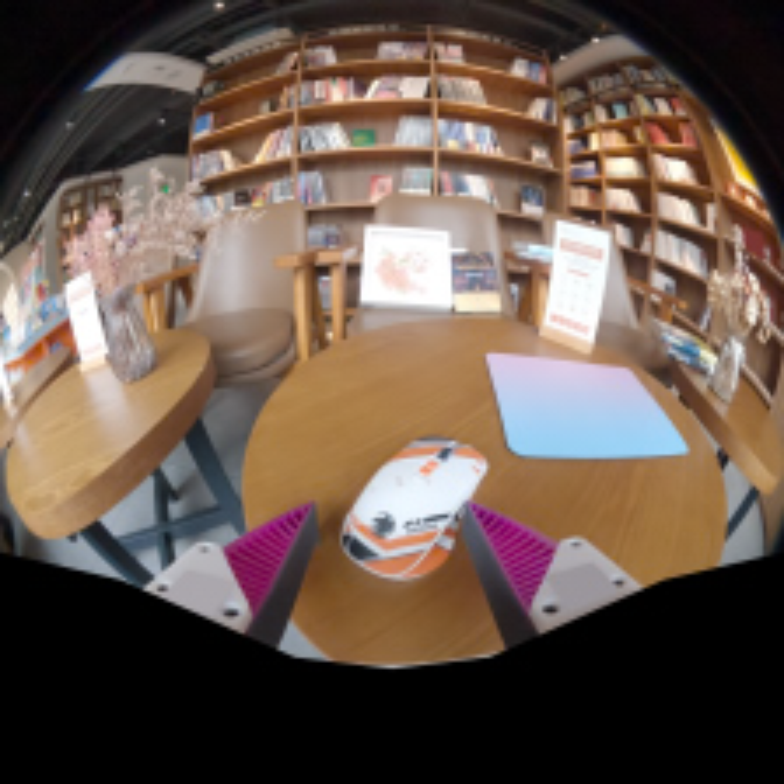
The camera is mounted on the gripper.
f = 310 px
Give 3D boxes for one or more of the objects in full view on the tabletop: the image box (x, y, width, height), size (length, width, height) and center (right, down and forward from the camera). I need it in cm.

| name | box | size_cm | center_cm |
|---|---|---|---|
| white orange computer mouse | [340, 438, 146, 143] | [10.4, 6.3, 3.6] | [1.7, 7.6, 19.1] |

